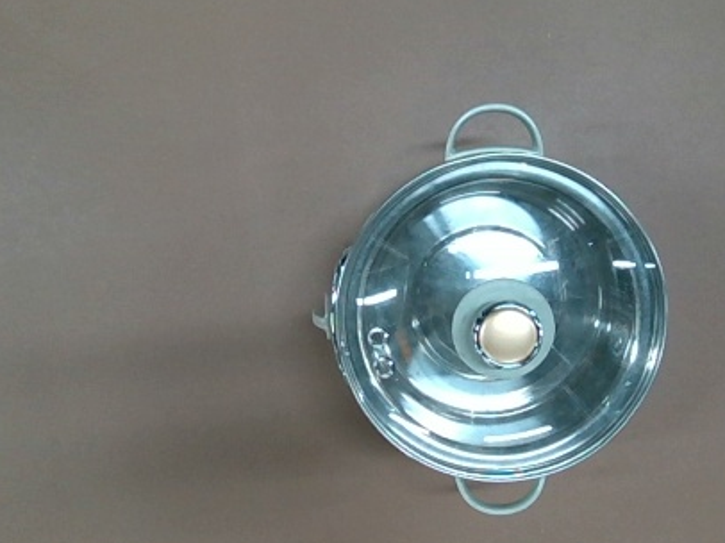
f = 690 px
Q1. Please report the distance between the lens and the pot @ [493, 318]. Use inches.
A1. 17.9

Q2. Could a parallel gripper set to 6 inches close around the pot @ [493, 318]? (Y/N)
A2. N

